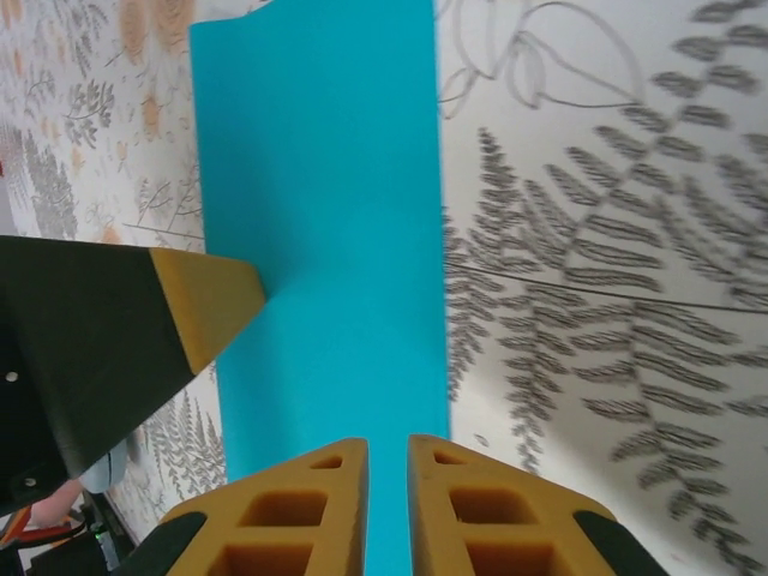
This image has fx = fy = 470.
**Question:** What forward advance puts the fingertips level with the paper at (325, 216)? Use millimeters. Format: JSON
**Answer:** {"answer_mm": 60}

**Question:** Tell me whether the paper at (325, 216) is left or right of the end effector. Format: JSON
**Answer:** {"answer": "left"}

